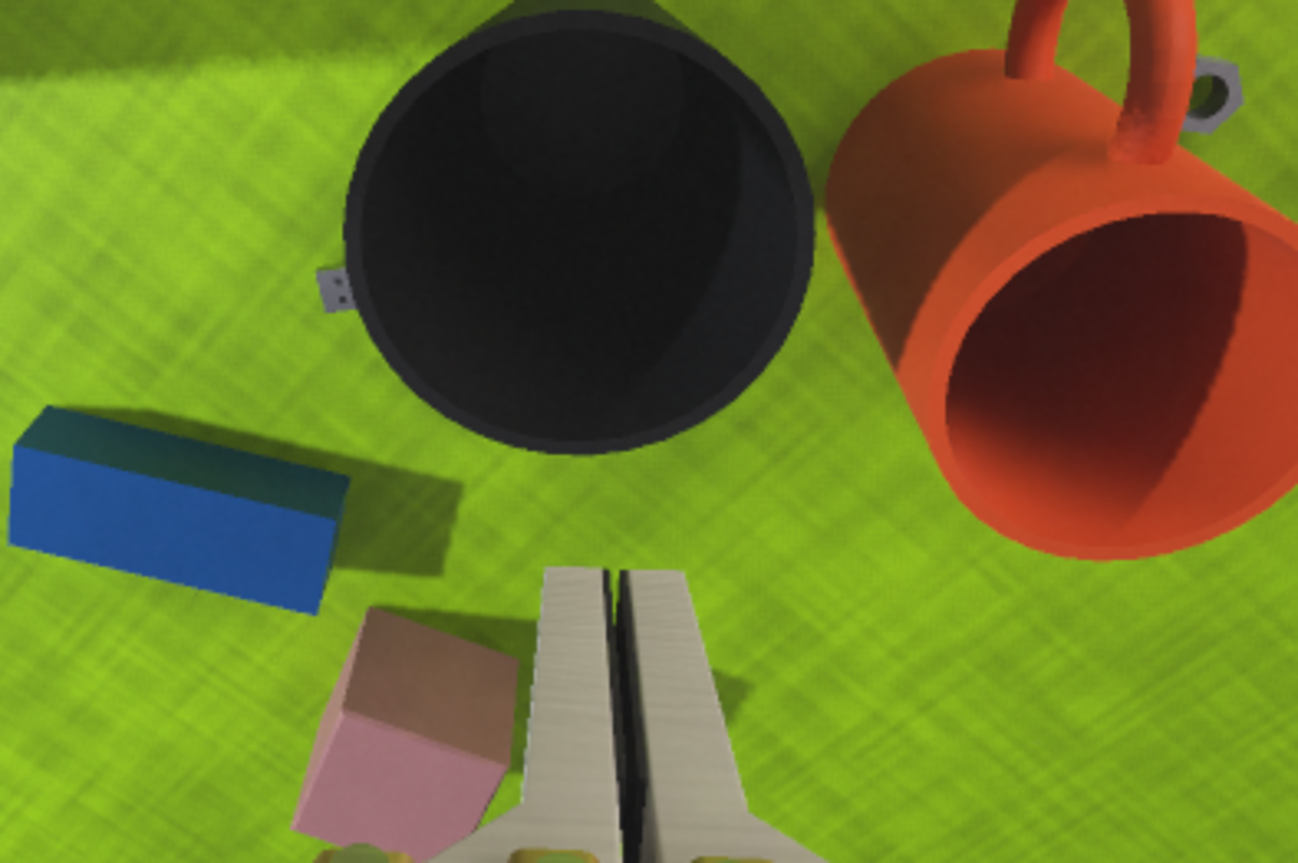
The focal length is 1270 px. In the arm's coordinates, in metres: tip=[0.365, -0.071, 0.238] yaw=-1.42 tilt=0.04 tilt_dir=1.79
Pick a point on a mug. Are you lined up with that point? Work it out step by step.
Mug: pixel (1111, 327)
Spot straight below the gripper: (602, 140)
Error right in the picture ~ 0.117 m
Error up in the picture ~ -0.030 m
Picture right, in the arm's axes = (cos(yaw), sin(yaw)) = (cos(-1.42), sin(-1.42)) = (0.150, -0.989)
Picture up, in the arm's axes = (-sin(yaw), cos(yaw)) = (0.989, 0.150)
Move = error right * picture right + error up * picture up = 0.117 * (0.150, -0.989) + (-0.030) * (0.989, 0.150) = (-0.012, -0.120) m
Goal = tip + move = (0.365, -0.071) + (-0.012, -0.120) = (0.353, -0.191) m
Length of the move = sqrt((-0.012)**2 + (-0.120)**2) = 0.121 m
Lined up (within 0.02 m)? 0.121 >= 0.02, so no
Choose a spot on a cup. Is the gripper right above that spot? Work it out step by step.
Cup: pixel (578, 225)
Spot straight below the gripper: (602, 140)
Error right in the picture ~ -0.005 m
Error up in the picture ~ -0.017 m
Picture right, in the arm's axes = (cos(yaw), sin(yaw)) = (cos(-1.42), sin(-1.42)) = (0.150, -0.989)
Picture up, in the arm's axes = (-sin(yaw), cos(yaw)) = (0.989, 0.150)
Move = error right * picture right + error up * picture up = -0.005 * (0.150, -0.989) + (-0.017) * (0.989, 0.150) = (-0.018, 0.002) m
Goal = tip + move = (0.365, -0.071) + (-0.018, 0.002) = (0.347, -0.069) m
Length of the move = sqrt((-0.018)**2 + 0.002**2) = 0.018 m
Lined up (within 0.02 m)? 0.018 < 0.02, so yes
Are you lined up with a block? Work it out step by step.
Block: pixel (176, 508)
Spot straight below the gripper: (602, 140)
Error right in the picture ~ -0.111 m
Error up in the picture ~ -0.101 m
Picture right, in the arm's axes = (cos(yaw), sin(yaw)) = (cos(-1.42), sin(-1.42)) = (0.150, -0.989)
Picture up, in the arm's axes = (-sin(yaw), cos(yaw)) = (0.989, 0.150)
Move = error right * picture right + error up * picture up = -0.111 * (0.150, -0.989) + (-0.101) * (0.989, 0.150) = (-0.117, 0.095) m
Goal = tip + move = (0.365, -0.071) + (-0.117, 0.095) = (0.248, 0.024) m
Length of the move = sqrt((-0.117)**2 + 0.095**2) = 0.151 m
Lined up (within 0.02 m)? 0.151 >= 0.02, so no
